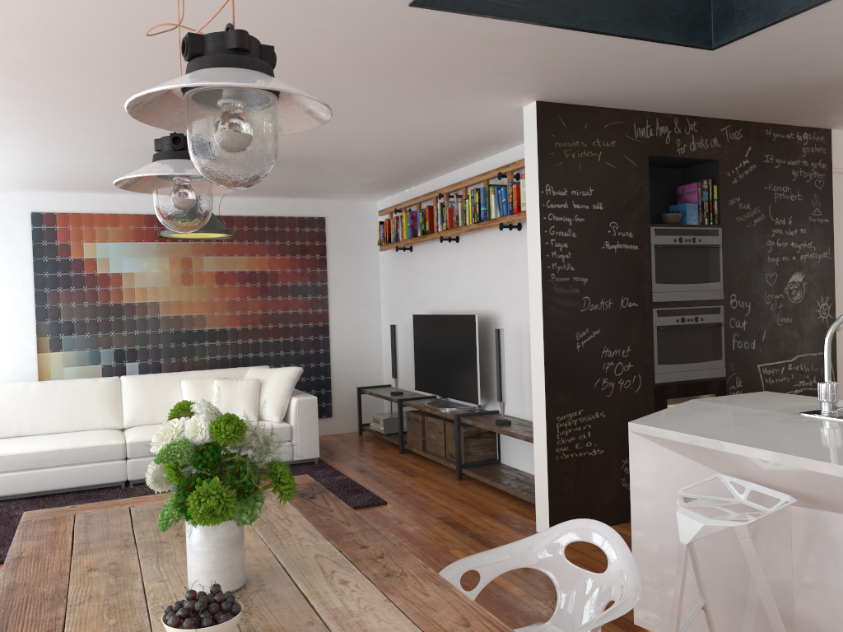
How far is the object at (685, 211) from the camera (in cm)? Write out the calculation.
Endpoints: (669, 211), (698, 211)
Physical span ≈ 19.1 cm
Span in pixels = 698 - 669 = 29 px
Focal length ≈ 730 px
Distance = focal length × physical span / span in pixels = 730 × 19.1 / 29 = 480.8 cm
